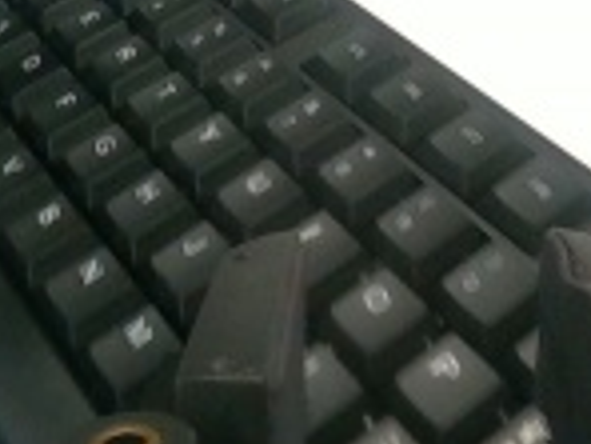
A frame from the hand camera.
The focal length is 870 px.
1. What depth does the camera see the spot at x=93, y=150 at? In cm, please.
Looks like 19 centimetres.
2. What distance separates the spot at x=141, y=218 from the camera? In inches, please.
7 inches or so.
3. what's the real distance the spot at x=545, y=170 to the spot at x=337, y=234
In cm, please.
I'd say 4 centimetres.
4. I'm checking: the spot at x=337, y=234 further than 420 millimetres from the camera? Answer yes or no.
no
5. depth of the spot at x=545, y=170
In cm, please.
Somewhere near 17 centimetres.
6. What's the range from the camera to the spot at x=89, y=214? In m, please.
0.19 metres.
